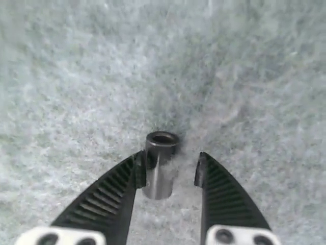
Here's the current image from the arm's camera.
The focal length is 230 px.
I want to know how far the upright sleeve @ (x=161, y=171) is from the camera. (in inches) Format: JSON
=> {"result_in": 5.0}
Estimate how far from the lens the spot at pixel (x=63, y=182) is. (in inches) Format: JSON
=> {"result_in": 5.7}
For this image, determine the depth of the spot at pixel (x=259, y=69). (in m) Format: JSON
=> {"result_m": 0.117}
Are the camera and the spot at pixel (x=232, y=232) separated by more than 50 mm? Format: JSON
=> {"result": true}
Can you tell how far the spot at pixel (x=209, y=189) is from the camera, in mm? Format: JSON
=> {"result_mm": 99}
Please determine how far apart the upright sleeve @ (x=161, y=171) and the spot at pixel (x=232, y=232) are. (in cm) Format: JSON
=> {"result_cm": 5.9}
